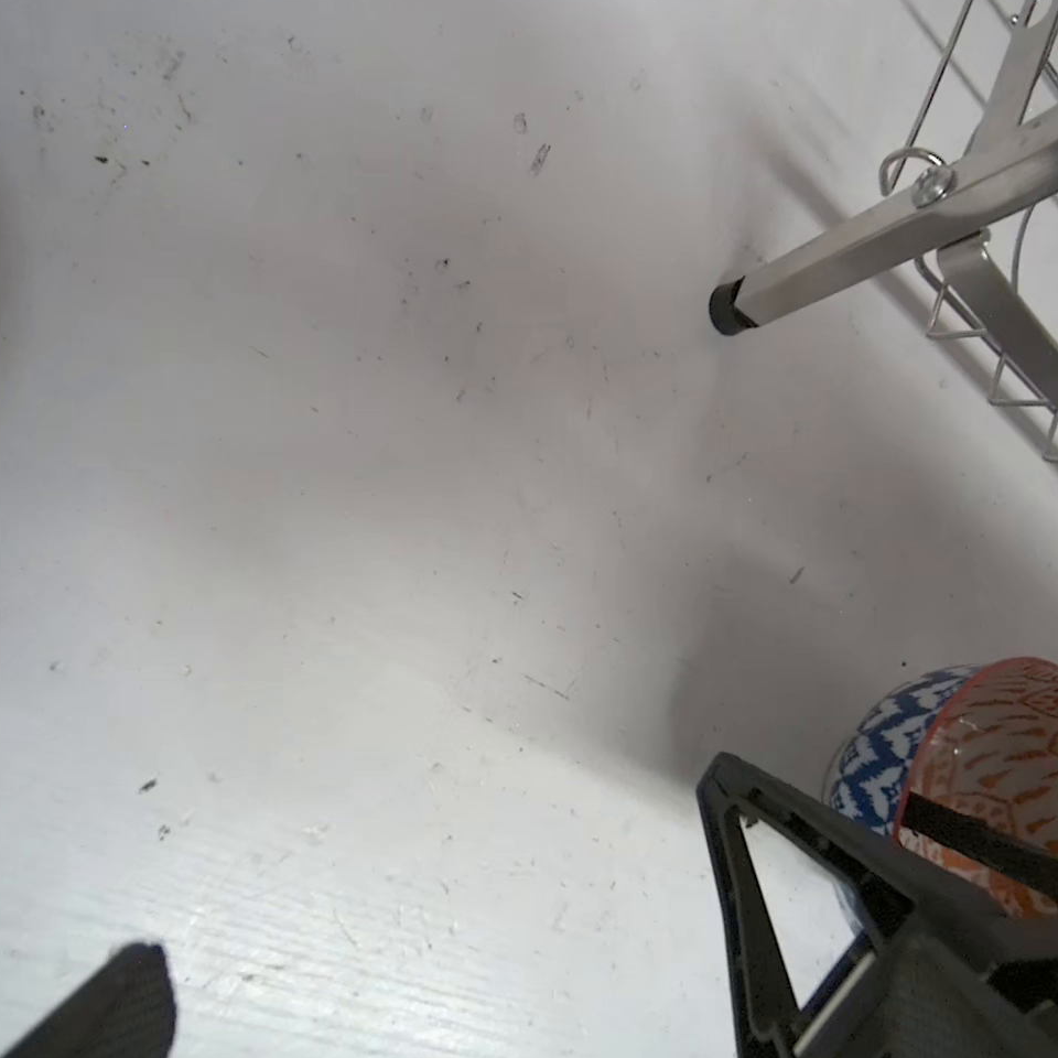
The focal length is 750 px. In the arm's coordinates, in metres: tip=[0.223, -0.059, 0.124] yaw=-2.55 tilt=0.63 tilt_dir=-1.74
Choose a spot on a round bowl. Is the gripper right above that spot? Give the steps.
Round bowl: at (989, 738)
Where the gripper would land: (318, 746)
Offset right in the picture ≈ 0.246 m
Offset up in the picture ≈ -0.022 m
Picture right, in the arm's axes = (cos(yaw), sin(yaw)) = (cos(-2.55), sin(-2.55)) = (-0.830, -0.558)
Picture up, in the arm's axes = (-sin(yaw), cos(yaw)) = (0.558, -0.830)
Move = offset right · picture right + offset up · picture up = 0.246 · (-0.830, -0.558) + (-0.022) · (0.558, -0.830) = (-0.216, -0.119) m
Goal = tip + move = (0.223, -0.059) + (-0.216, -0.119) = (0.007, -0.178) m
Distance to move = √((-0.216)² + (-0.119)²) = 0.247 m
Lined up (within 0.02 m)? 0.247 ≥ 0.02, so no
